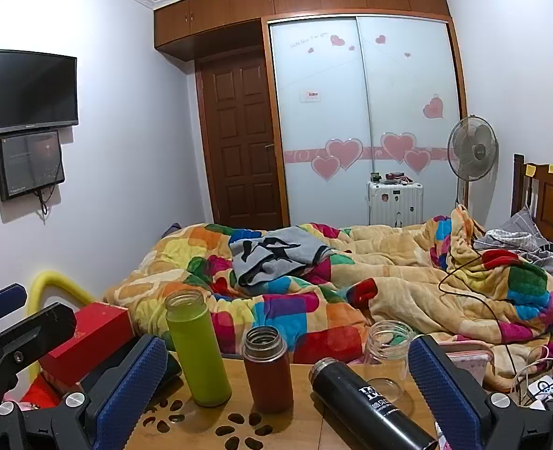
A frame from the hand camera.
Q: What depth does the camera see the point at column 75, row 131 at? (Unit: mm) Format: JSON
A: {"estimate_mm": 1366}
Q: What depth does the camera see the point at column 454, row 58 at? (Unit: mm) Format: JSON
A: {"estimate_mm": 1739}
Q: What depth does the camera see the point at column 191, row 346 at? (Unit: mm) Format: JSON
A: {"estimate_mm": 346}
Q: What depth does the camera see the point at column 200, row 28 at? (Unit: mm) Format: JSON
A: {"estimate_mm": 2036}
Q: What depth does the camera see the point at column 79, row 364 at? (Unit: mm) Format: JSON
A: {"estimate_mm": 516}
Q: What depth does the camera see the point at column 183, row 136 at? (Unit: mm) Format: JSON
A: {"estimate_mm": 2783}
